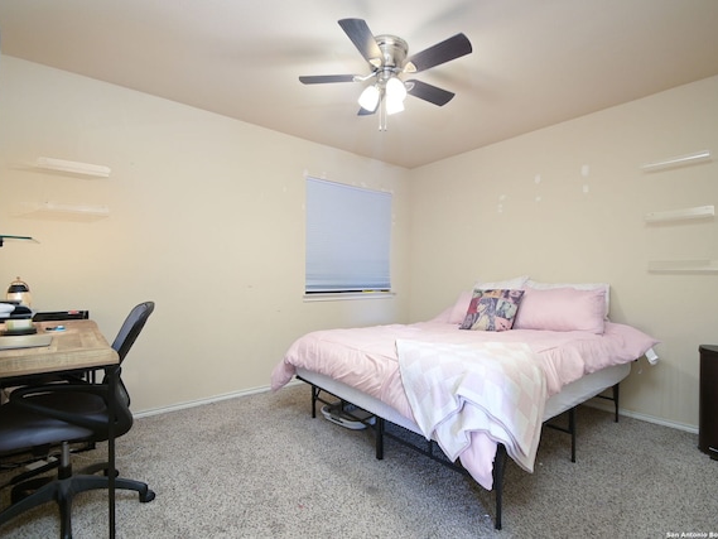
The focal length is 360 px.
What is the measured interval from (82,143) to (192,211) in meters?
0.82

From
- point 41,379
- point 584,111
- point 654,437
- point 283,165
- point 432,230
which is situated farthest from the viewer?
point 432,230

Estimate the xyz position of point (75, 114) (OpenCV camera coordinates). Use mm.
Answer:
(-1973, -1081, 2582)

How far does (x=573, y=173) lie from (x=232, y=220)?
301cm

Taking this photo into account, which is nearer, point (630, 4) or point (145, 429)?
point (630, 4)

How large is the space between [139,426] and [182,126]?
2305 mm

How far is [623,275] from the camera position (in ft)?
9.10

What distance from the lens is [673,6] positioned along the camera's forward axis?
1761 millimetres

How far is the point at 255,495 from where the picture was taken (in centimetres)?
178

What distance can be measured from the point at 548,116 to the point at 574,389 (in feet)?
7.41

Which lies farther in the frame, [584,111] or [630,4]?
[584,111]

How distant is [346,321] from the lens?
3970 mm

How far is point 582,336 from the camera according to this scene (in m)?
2.32

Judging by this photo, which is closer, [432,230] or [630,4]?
[630,4]

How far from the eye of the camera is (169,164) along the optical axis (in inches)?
116

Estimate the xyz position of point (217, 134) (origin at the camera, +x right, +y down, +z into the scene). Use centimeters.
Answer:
(-121, -116, 315)

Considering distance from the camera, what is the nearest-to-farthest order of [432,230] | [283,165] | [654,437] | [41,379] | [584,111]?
[41,379], [654,437], [584,111], [283,165], [432,230]

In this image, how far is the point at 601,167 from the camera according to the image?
114 inches

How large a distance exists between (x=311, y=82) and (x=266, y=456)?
221 centimetres

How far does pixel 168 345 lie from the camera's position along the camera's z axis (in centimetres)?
291

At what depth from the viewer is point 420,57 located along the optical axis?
184cm

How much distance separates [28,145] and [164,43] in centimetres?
117

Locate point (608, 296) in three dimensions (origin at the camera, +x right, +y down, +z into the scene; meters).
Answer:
(2.00, 0.21, 2.82)
